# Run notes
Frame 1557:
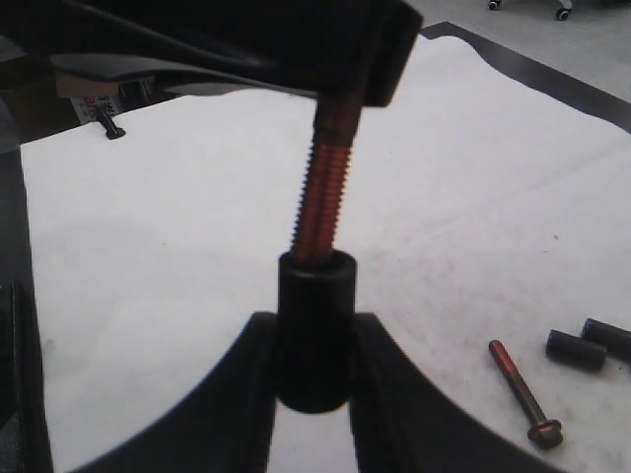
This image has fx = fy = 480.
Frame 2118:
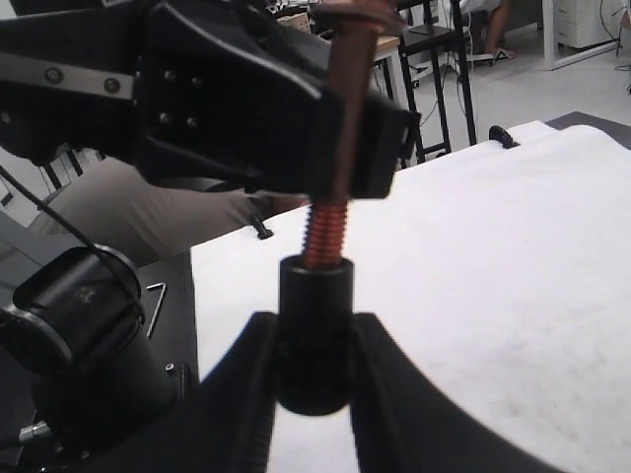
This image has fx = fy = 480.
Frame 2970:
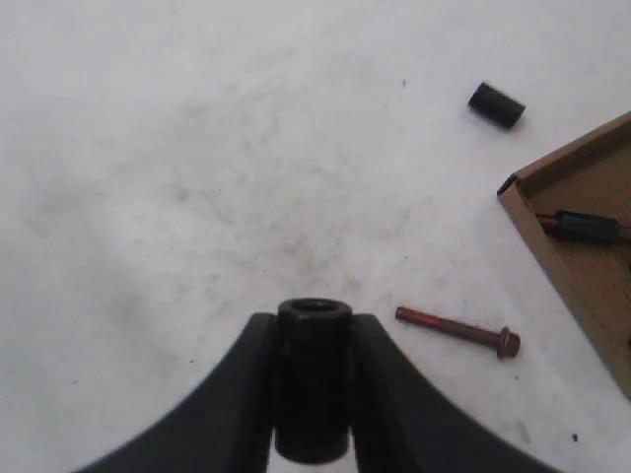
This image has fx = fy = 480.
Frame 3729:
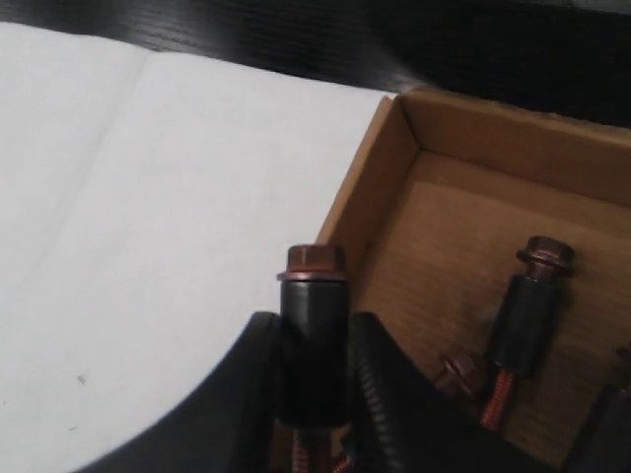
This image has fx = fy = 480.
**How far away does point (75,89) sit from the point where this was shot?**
306 mm

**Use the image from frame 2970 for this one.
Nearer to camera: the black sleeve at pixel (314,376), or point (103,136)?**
The black sleeve at pixel (314,376)

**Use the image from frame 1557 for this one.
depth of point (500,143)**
533 mm

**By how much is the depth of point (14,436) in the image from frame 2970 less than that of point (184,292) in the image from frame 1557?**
92 mm

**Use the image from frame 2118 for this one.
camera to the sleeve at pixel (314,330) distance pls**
106 mm

